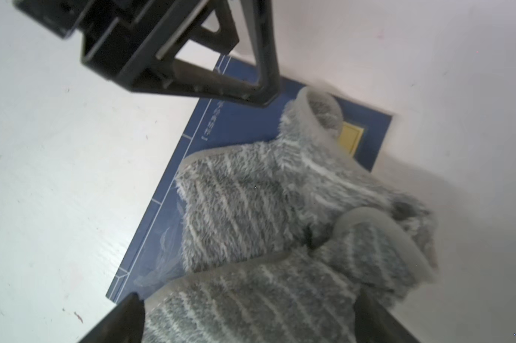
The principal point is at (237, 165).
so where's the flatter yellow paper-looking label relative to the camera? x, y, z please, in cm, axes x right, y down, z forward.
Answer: [7.9, -2.1, 17.9]
